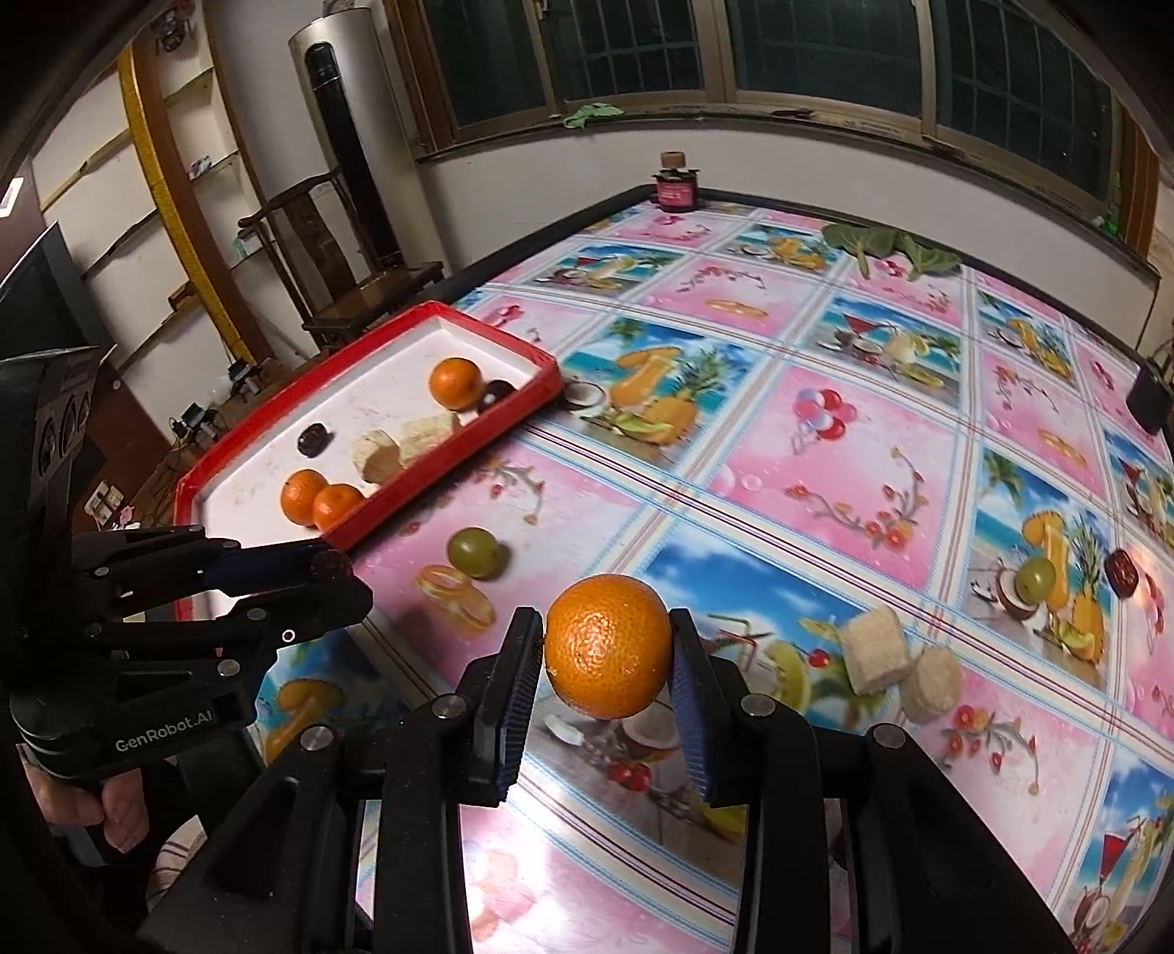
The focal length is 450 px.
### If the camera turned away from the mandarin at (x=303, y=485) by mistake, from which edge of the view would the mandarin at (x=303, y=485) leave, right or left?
left

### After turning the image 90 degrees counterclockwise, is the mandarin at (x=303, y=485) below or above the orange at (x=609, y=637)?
below

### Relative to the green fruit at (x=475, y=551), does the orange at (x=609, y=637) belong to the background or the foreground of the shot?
the foreground

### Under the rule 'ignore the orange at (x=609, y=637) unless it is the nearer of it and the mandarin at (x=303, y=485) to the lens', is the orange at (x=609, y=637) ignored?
no

